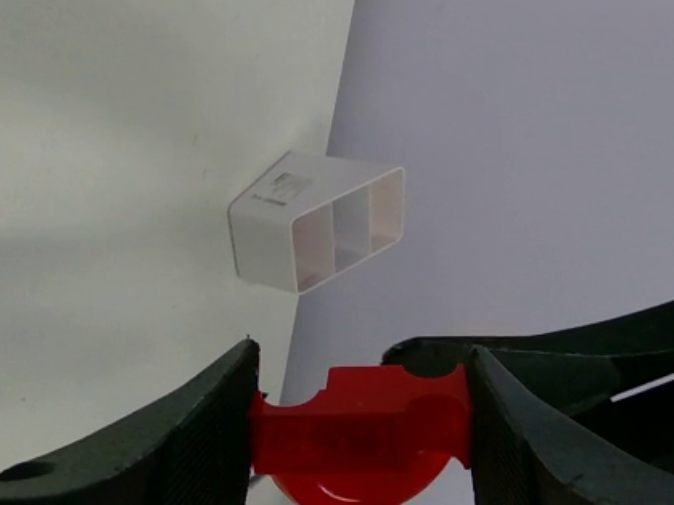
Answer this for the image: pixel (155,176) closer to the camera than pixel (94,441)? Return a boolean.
false
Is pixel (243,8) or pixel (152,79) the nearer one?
pixel (152,79)
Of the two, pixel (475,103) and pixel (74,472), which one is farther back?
pixel (475,103)
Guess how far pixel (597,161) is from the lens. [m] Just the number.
0.747
